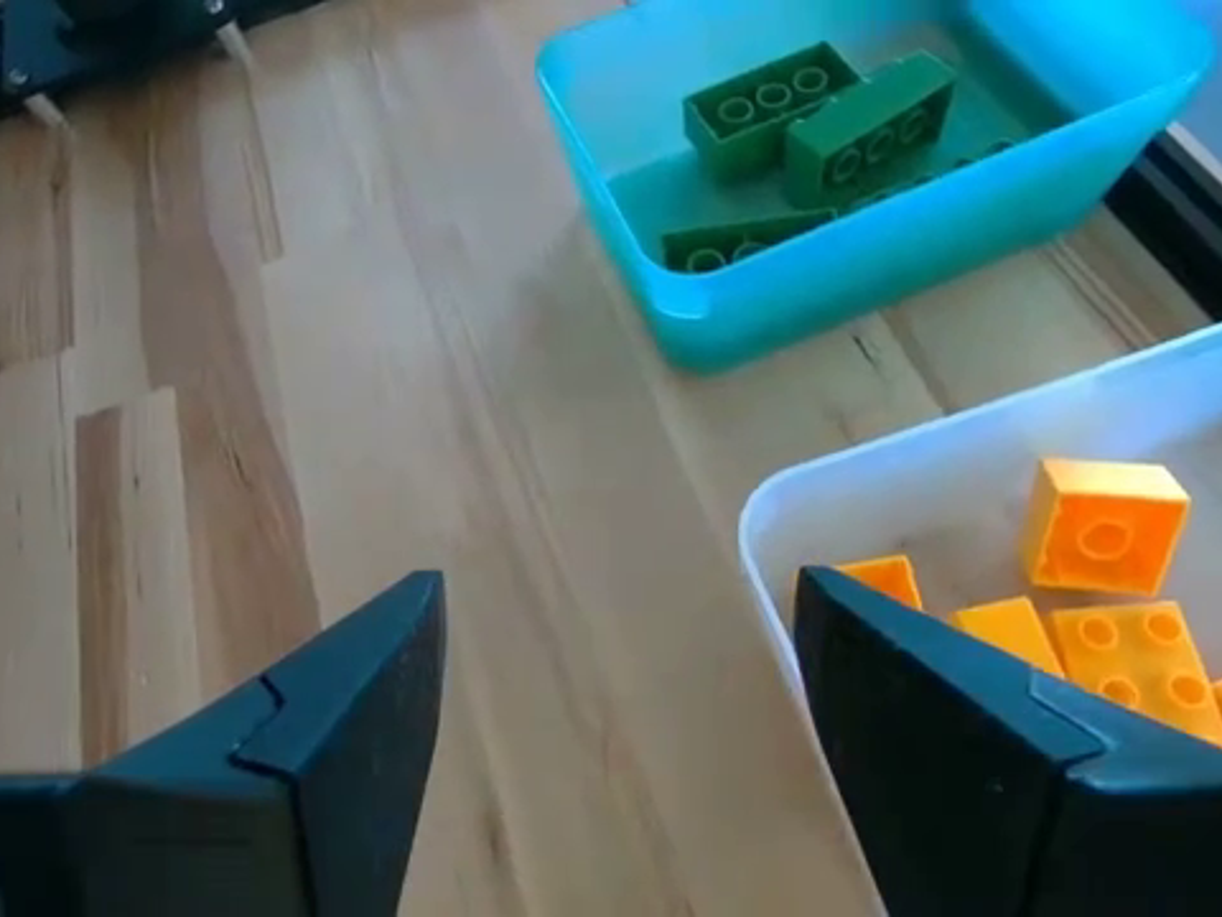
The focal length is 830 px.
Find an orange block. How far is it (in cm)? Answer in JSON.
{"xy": [1108, 508], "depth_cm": 22.3}
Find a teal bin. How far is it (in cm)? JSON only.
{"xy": [1080, 67], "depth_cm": 29.6}
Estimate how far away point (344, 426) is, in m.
0.316
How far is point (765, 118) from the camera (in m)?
0.329
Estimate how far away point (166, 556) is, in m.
0.303
